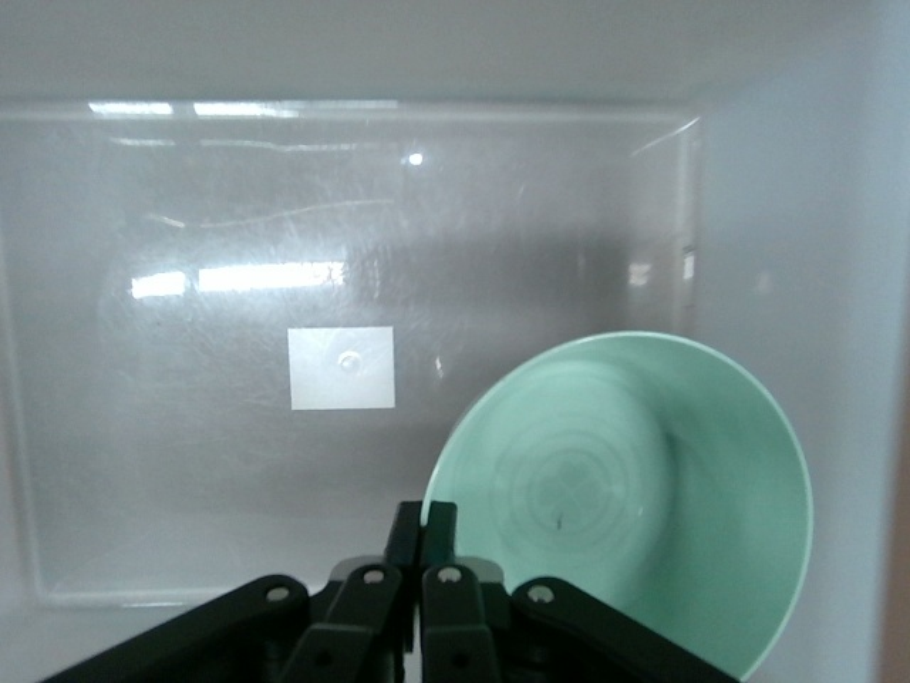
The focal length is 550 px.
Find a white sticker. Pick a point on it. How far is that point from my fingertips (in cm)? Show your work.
Where the fingertips would meet: pixel (424, 556), depth ≈ 16.4 cm
White sticker: pixel (343, 366), depth ≈ 23.4 cm
Forward = object depth - fingertip depth = 23.4 - 16.4 = 7.0 cm
Right of the fingertips ≈ -3.9 cm
Down from the fingertips ≈ -5.4 cm
Straight-line distance = sqrt(forward^2 + right^2 + down^2) = sqrt(7.0^2 + (-3.9)^2 + (-5.4)^2) = 9.7 cm
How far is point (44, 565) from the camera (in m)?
0.239
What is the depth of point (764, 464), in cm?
16.2
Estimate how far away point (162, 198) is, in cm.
22.2
